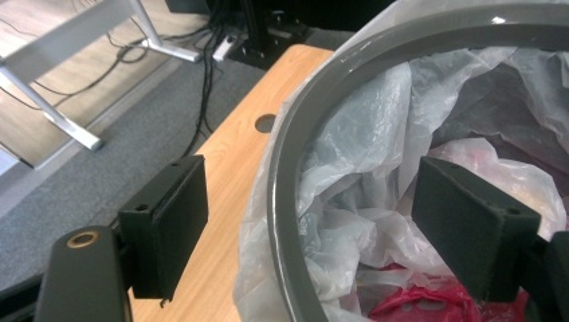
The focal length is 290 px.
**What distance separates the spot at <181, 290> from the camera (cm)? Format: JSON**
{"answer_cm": 39.7}

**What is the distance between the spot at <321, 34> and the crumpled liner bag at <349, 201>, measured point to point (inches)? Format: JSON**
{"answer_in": 68.0}

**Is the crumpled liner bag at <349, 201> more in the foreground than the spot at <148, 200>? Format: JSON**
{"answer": false}

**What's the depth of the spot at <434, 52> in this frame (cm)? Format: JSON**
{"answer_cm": 19.0}

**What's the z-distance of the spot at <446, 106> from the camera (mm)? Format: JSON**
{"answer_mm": 196}

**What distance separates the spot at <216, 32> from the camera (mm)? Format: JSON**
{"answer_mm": 1892}

